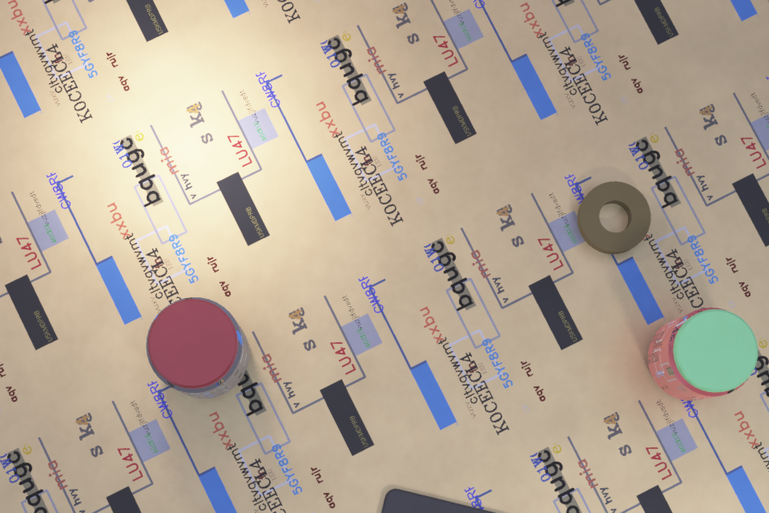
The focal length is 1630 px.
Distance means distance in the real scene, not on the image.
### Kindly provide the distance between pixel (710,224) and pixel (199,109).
0.52 m

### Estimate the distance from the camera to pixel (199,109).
1.62 m

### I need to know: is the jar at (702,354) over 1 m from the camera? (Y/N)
Y

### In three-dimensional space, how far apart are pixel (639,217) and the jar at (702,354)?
0.18 m

